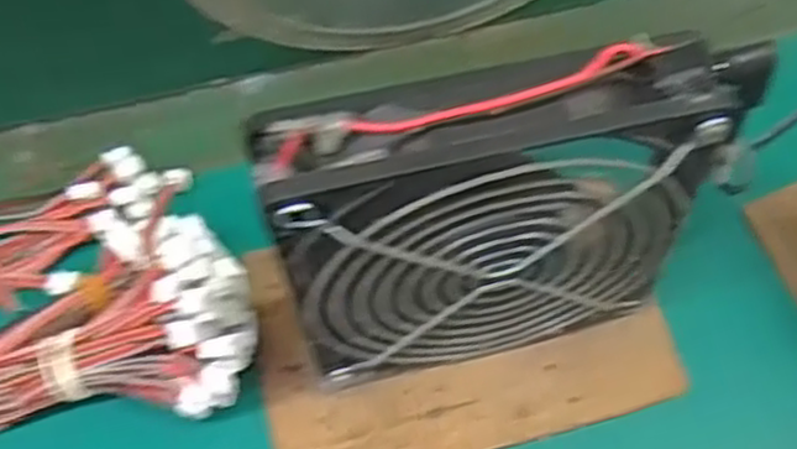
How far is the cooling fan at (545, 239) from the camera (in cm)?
25.8
